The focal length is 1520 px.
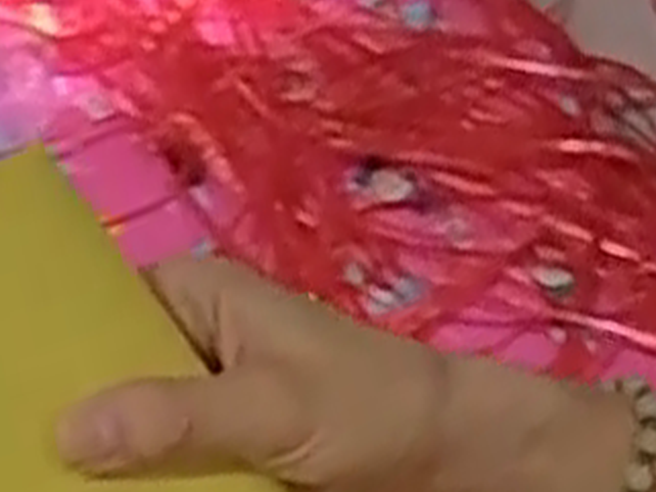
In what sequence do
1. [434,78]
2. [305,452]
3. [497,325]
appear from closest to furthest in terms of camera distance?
[305,452], [497,325], [434,78]

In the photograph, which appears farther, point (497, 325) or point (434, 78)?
point (434, 78)

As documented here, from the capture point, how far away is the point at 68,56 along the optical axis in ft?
2.873

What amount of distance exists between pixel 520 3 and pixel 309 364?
0.543 meters

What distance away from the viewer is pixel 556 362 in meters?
0.781

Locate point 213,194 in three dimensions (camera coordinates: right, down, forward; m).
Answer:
(-0.063, -0.028, 0.835)

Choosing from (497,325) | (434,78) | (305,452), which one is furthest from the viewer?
(434,78)

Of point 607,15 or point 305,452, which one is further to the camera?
point 607,15

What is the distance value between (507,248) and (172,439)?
0.457 m

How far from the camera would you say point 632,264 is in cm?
80.9

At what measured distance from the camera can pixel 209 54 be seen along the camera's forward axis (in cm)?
86.2

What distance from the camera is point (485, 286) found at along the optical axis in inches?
31.50

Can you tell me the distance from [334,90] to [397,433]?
464mm

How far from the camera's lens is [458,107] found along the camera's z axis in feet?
2.821

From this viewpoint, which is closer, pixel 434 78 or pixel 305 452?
pixel 305 452

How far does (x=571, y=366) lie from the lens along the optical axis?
77.8cm

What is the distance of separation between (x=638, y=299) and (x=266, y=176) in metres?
0.207

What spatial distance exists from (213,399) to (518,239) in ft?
1.474

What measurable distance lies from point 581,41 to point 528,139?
0.065 meters

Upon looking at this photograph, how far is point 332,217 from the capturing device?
81.9 cm

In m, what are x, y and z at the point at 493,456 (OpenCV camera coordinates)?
(0.047, 0.059, 0.429)

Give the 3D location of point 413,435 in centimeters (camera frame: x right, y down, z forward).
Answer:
(2.3, 5.1, 41.1)

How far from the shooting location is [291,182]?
2.649 ft
